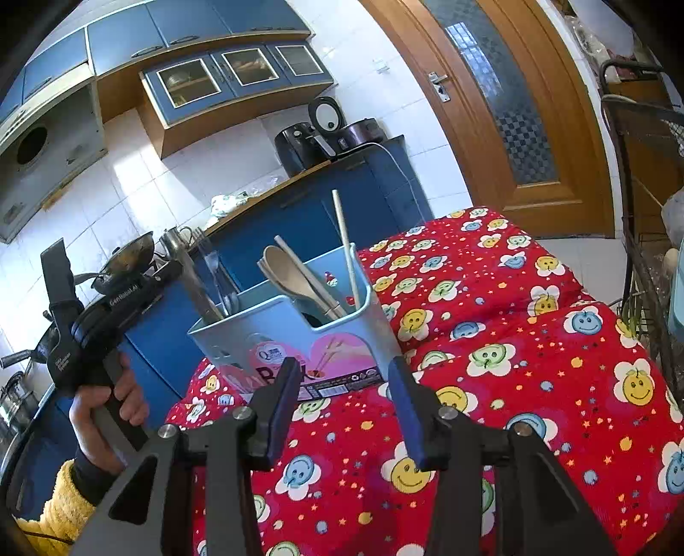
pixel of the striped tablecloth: No striped tablecloth in this image.
wooden spoon position in the image: [287, 274]
red smiley tablecloth pixel: [513, 364]
light blue utensil holder (x, y): [295, 338]
